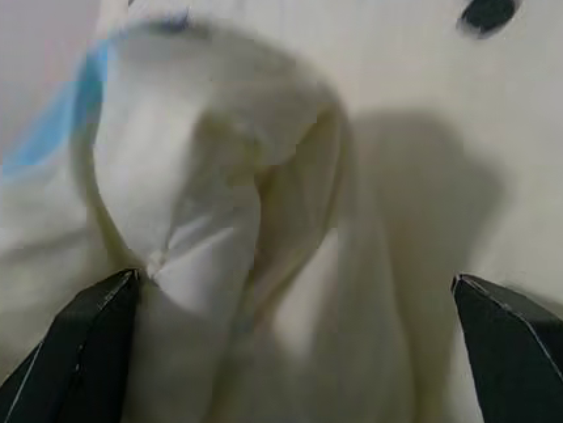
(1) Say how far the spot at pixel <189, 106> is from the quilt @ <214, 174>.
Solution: Somewhere around 1.3 cm.
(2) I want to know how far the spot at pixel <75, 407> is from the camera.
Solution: Its depth is about 7.4 cm.
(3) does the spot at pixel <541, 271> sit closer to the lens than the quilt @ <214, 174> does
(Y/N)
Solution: N
